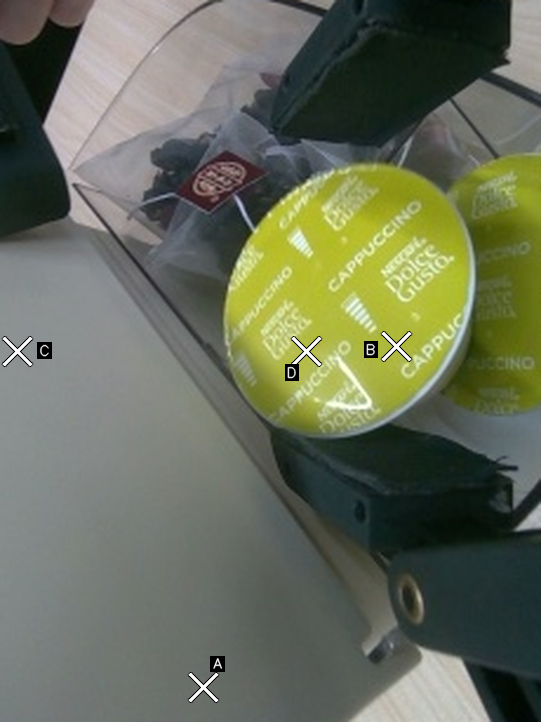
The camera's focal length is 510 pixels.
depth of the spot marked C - 9.5 cm
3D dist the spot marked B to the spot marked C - 6.8 cm
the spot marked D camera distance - 8.4 cm
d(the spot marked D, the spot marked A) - 4.8 cm
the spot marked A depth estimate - 6.3 cm
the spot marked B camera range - 7.6 cm
